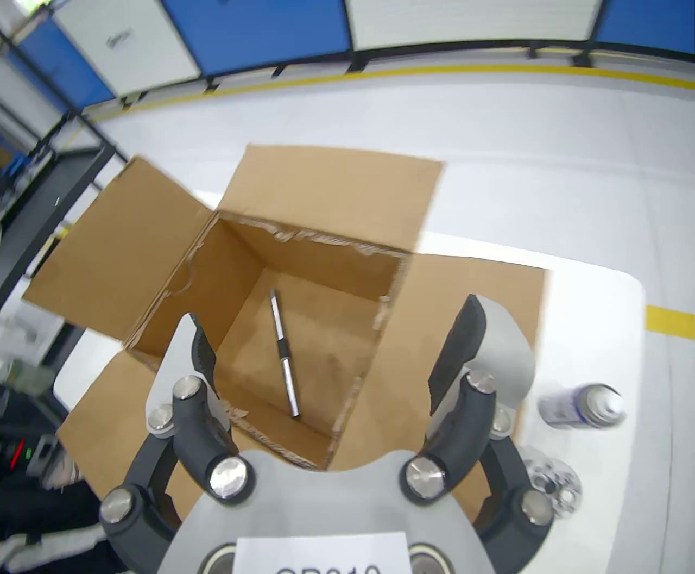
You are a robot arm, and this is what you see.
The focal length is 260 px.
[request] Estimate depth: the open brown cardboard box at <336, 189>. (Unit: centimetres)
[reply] I'd estimate 33.4 centimetres.
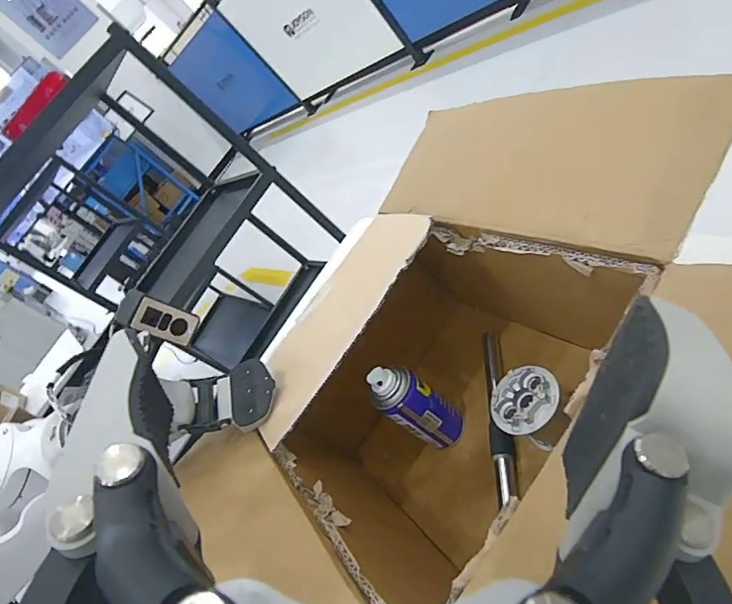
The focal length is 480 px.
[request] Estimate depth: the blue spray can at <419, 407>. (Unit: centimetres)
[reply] I'd estimate 42.2 centimetres.
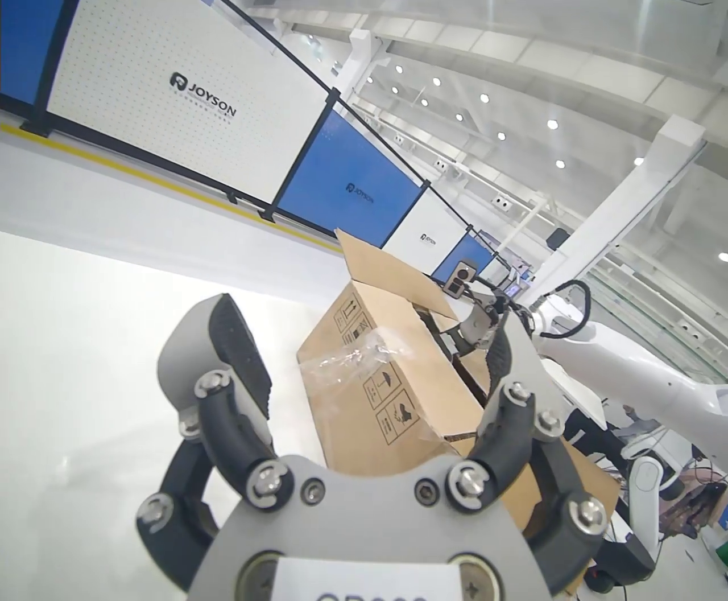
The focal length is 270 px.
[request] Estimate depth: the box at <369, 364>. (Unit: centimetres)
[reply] I'd estimate 30.9 centimetres.
